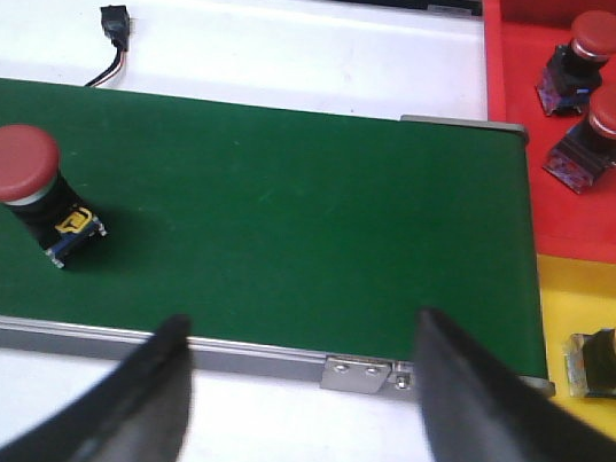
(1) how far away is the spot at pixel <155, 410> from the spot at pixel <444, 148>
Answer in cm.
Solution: Estimated: 28.2cm.
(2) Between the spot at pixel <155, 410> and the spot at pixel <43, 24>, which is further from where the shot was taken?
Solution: I'd go with the spot at pixel <43, 24>.
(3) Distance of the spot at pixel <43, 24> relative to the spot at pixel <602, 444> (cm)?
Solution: approx 50.6cm
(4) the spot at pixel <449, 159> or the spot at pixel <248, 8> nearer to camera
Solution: That would be the spot at pixel <449, 159>.
